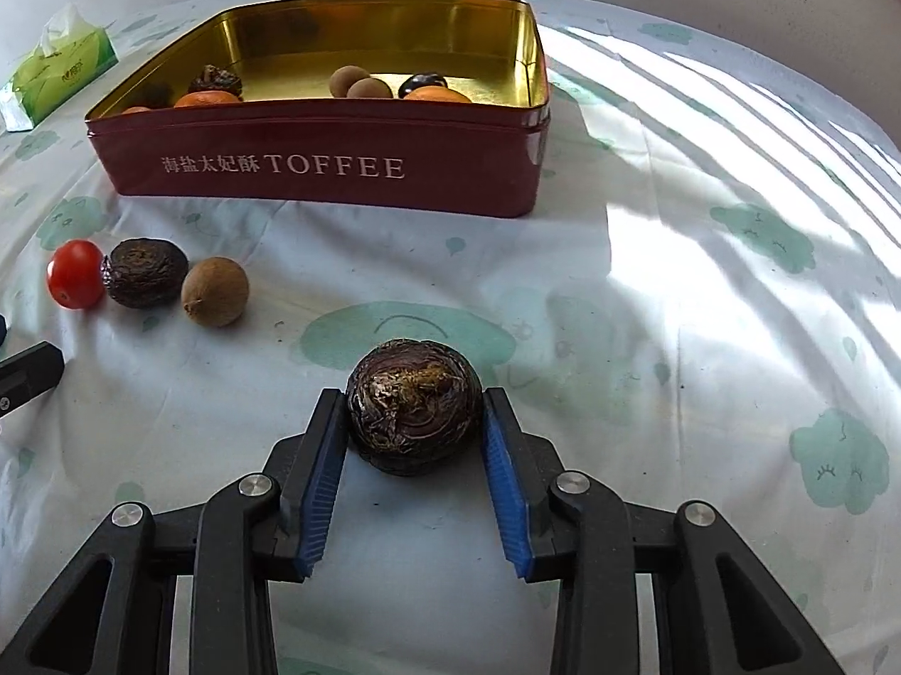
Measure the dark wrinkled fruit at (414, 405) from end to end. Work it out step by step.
True span ~ 3.6 cm
Edges: (347, 414), (482, 398)
Apparent span = sqrt((482 - 347)**2 + (414 - 398)**2) = 136 px
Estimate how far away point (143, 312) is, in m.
0.15
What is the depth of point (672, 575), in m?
0.06
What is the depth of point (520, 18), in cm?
25.0
